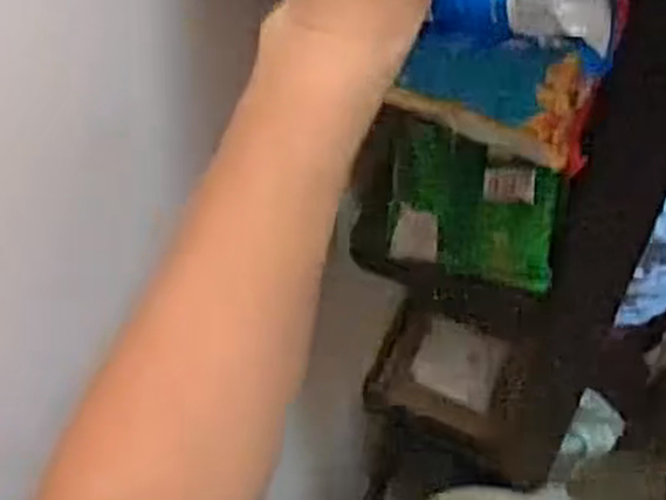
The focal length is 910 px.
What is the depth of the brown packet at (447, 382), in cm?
99.2
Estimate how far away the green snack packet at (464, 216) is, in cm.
57.3
